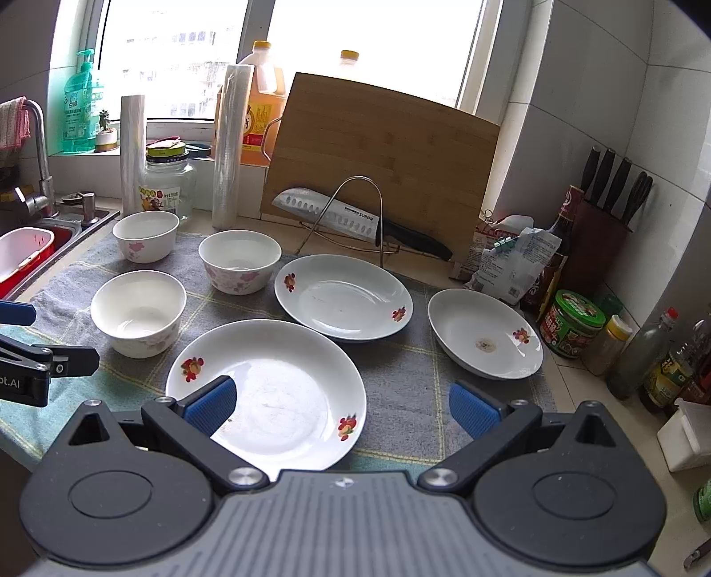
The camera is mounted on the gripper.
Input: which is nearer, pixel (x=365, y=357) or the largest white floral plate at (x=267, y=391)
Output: I'd say the largest white floral plate at (x=267, y=391).
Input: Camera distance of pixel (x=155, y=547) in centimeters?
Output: 3.3 cm, roughly.
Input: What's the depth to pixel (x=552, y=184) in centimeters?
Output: 51.9 cm.
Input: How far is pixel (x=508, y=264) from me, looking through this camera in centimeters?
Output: The camera is 51.3 cm from pixel (x=508, y=264).
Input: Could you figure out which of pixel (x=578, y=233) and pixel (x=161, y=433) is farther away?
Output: It's pixel (x=578, y=233).
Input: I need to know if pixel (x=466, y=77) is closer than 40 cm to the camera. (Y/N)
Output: N.
